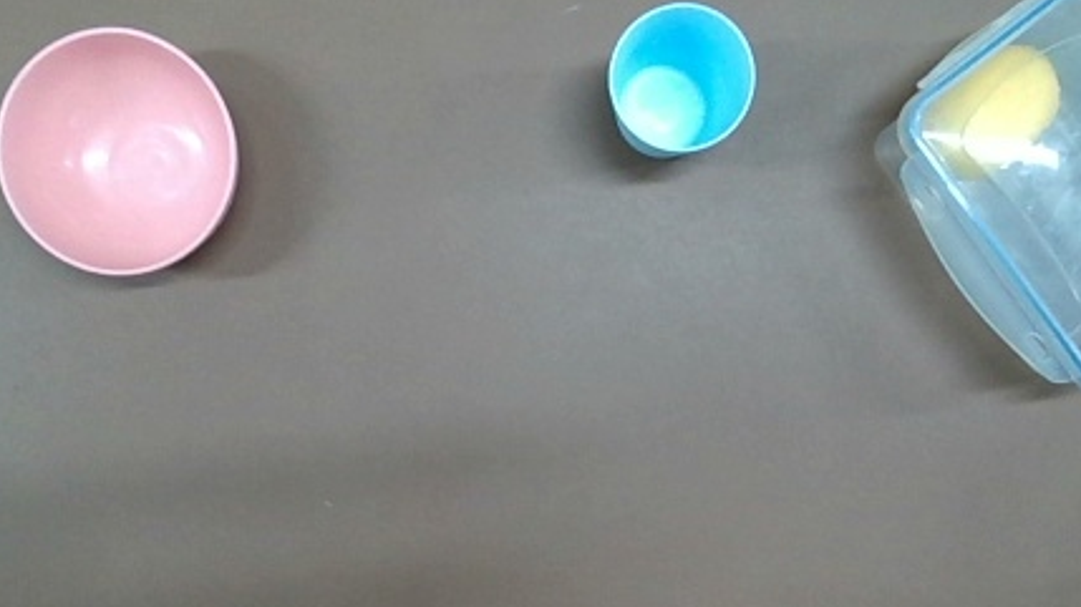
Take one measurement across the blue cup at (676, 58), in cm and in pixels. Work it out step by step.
Actual size: about 8.9 cm
Edge pixels: (663, 5), (700, 149)
Size in the image = sqrt((700 - 663)^2 + (149 - 5)^2) = 149 px
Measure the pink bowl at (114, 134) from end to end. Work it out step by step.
Actual size: about 13.0 cm
Edge pixels: (28, 65), (203, 239)
Size in the image = sqrt((203 - 28)^2 + (239 - 65)^2) = 247 px
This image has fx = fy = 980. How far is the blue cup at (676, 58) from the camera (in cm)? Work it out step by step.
Distance from the camera = focal length * actual size / size in the image = 980 * 8.9 / 149 = 58.5 cm
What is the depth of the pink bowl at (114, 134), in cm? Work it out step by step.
Distance from the camera = focal length * actual size / size in the image = 980 * 13.0 / 247 = 51.6 cm
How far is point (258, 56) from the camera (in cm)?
58.5
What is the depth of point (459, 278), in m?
0.599
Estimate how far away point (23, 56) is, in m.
0.585
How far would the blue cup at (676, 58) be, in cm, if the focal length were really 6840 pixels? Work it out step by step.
Distance from the camera = focal length * actual size / size in the image = 6840 * 8.9 / 149 = 408.6 cm
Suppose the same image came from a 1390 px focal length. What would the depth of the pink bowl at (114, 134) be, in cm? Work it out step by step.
Distance from the camera = focal length * actual size / size in the image = 1390 * 13.0 / 247 = 73.2 cm
